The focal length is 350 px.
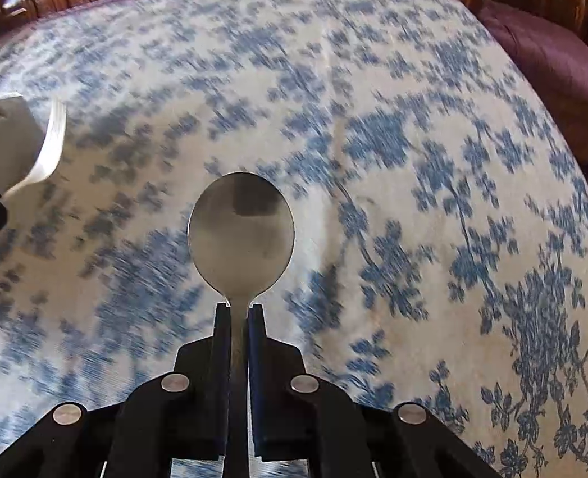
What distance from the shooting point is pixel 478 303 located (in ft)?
0.556

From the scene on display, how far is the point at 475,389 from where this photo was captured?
0.471 ft

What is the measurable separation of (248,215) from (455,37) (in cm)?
41.3

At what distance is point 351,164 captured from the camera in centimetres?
22.7

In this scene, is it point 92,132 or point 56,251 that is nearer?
point 56,251

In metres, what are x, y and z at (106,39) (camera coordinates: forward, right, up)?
(0.403, -0.272, 0.305)

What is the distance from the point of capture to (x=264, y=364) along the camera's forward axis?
0.296 feet

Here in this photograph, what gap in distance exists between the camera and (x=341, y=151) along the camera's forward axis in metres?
0.234

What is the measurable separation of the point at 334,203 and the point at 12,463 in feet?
0.649

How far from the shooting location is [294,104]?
26.8 cm

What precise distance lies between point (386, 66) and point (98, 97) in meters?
0.298

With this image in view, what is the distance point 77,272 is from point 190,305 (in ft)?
0.265

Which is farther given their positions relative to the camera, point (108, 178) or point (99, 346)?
point (108, 178)

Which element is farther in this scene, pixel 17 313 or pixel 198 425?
pixel 17 313

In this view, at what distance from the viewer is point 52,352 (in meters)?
0.153

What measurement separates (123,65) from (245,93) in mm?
184

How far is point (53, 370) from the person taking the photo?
0.480ft

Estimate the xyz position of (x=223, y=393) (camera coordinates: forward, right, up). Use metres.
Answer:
(0.078, -0.016, -0.038)

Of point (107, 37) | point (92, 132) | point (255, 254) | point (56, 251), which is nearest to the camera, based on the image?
point (255, 254)

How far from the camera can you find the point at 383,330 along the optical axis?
164mm

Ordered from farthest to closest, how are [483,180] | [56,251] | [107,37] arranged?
1. [107,37]
2. [483,180]
3. [56,251]

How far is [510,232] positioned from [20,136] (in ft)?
1.285

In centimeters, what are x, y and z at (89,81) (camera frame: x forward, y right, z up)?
(32.4, -23.4, 18.7)
